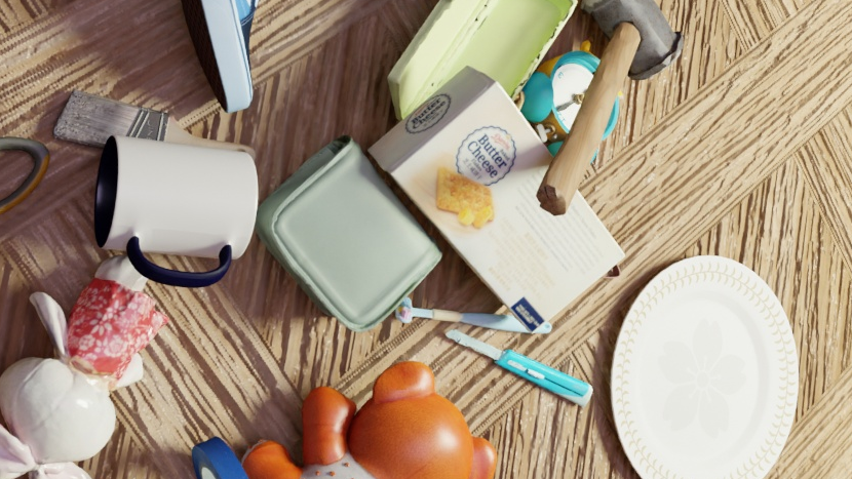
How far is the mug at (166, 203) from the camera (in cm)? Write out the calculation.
Opposite edges: (94, 209), (257, 209)
True size parallel to the image plane ≈ 11.3 cm
Size in pixels = 257 − 94 = 163 px
Focal length ≈ 940 px
Distance = focal length × true size ÷ size in pixels = 940 × 11.3 ÷ 163 = 65.2 cm
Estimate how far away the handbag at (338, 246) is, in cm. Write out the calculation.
Opposite edges: (294, 172), (401, 303)
True size parallel to the image plane ≈ 13.1 cm
Size in pixels = √((401 − 294)² + (303 − 172)²) = 169 px
Distance = focal length × true size ÷ size in pixels = 940 × 13.1 ÷ 169 = 72.9 cm
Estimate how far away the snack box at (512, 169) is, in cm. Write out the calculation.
Opposite edges: (419, 104), (580, 297)
True size parallel to the image plane ≈ 20.0 cm
Size in pixels = √((580 − 419)² + (297 − 104)²) = 251 px
Distance = focal length × true size ÷ size in pixels = 940 × 20.0 ÷ 251 = 74.9 cm
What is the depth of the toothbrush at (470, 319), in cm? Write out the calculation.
Opposite edges: (394, 310), (551, 324)
True size parallel to the image plane ≈ 13.4 cm
Size in pixels = √((551 − 394)² + (324 − 310)²) = 158 px
Distance = focal length × true size ÷ size in pixels = 940 × 13.4 ÷ 158 = 79.7 cm
